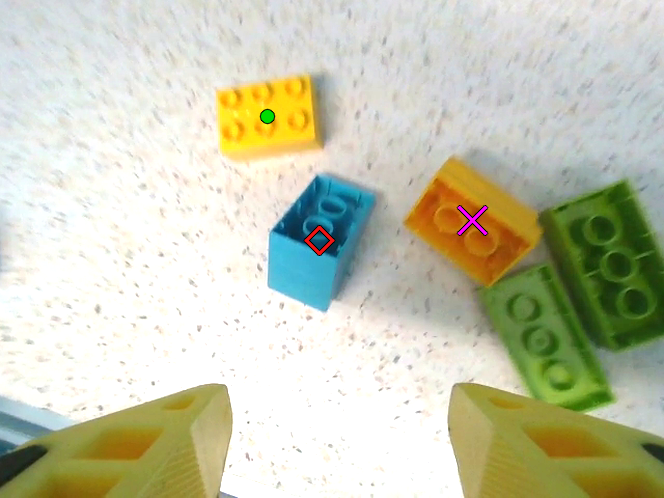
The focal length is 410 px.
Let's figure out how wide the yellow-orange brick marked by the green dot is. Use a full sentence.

The true width of the yellow-orange brick marked by the green dot is 34 mm.

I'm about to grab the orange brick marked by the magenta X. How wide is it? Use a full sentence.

The orange brick marked by the magenta X has a width of 46 mm.

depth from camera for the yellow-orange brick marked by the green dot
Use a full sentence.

Relative to the camera, the yellow-orange brick marked by the green dot sits at a depth of 193 mm.

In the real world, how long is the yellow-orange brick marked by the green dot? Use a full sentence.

The length of the yellow-orange brick marked by the green dot is about 48 mm.

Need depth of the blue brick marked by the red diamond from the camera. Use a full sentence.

From the viewpoint of this photo, the blue brick marked by the red diamond is 174 mm away.

